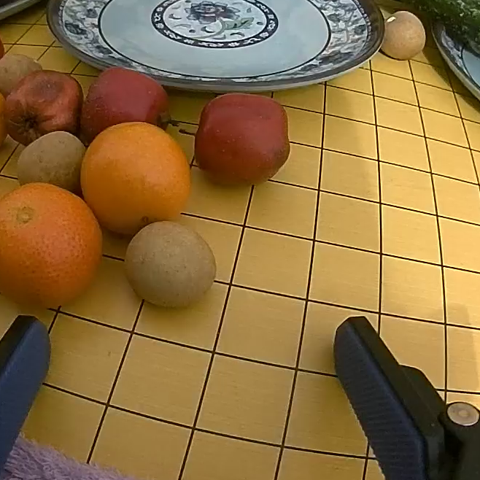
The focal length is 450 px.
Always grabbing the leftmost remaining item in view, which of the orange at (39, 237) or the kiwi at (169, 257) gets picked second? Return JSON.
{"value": "the kiwi"}
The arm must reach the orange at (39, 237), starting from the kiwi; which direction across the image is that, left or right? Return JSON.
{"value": "left"}
